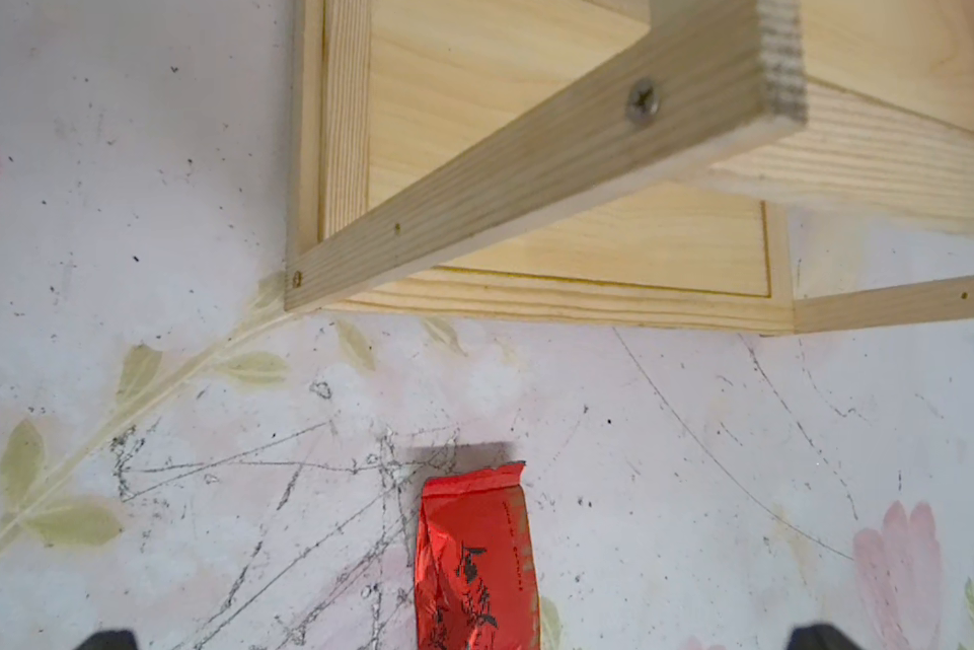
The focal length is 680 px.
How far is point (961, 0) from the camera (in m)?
0.16
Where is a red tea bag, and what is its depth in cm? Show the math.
Location: (478, 629)
Opposite edges: (416, 615), (537, 602)
Span in pixels = √((537 − 416)² + (615 − 602)²) = 122 px
True span ≈ 5.3 cm
Depth = focal length × true span ÷ span in pixels = 680 × 5.3 ÷ 122 = 29.5 cm
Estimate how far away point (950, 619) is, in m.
0.49
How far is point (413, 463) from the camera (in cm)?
30.3
